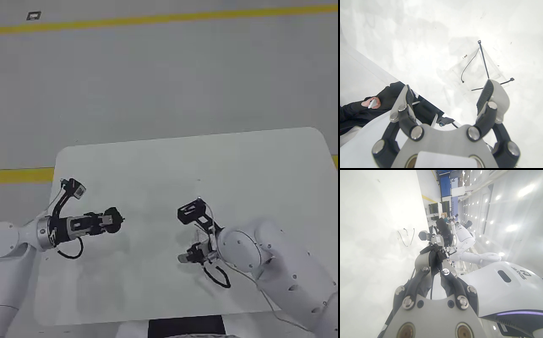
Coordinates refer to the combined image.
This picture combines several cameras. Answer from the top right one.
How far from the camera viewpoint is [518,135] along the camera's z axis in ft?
0.679

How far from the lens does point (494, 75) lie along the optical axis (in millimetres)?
168

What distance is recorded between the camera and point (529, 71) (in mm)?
140

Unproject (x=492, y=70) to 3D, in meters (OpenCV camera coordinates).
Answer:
(0.119, -0.033, 0.165)

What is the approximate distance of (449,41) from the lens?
6.91 inches

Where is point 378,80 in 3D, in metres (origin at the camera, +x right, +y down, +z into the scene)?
(-1.295, -0.076, 1.659)

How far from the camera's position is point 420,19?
0.182m

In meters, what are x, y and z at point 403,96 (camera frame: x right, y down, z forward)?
(-0.046, 0.015, 0.098)

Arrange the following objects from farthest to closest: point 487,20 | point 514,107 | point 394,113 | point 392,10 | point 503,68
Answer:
point 392,10, point 514,107, point 503,68, point 487,20, point 394,113

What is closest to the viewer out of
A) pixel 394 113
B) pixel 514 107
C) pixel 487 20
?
pixel 394 113

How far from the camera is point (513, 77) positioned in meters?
0.155

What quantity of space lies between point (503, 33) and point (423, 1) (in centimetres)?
18.6

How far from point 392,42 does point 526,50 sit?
13.55 inches

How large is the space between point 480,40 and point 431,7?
0.133 m

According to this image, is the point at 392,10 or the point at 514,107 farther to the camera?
the point at 392,10

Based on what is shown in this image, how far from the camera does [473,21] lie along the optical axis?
5.59 inches

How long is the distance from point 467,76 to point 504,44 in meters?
0.099

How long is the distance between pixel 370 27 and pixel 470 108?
1.374 feet

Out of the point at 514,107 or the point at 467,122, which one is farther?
the point at 467,122

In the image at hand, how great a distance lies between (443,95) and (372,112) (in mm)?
743

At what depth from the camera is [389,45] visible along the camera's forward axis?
0.832 ft

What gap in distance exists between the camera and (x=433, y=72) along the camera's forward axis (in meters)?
0.231

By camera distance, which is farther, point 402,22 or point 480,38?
point 402,22
